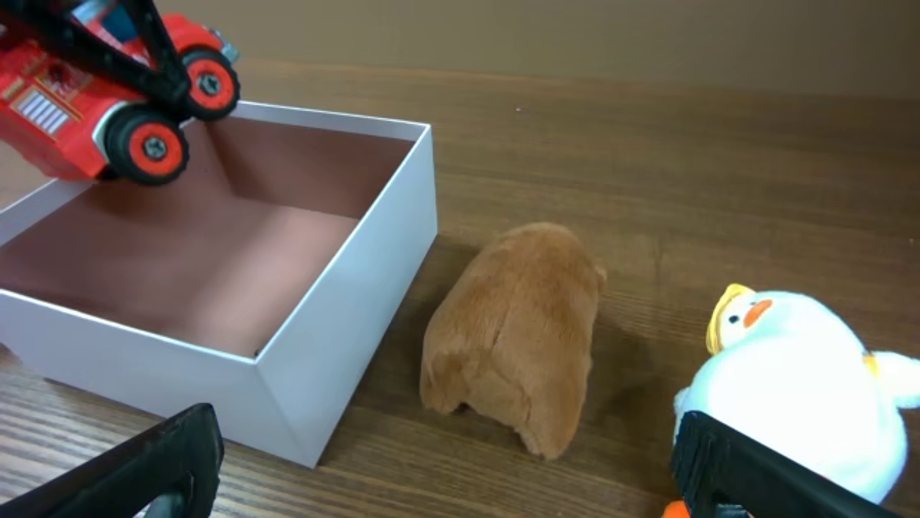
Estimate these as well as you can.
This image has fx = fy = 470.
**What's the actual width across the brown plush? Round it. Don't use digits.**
seven centimetres

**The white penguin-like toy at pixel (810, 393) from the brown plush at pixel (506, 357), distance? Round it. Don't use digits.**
eleven centimetres

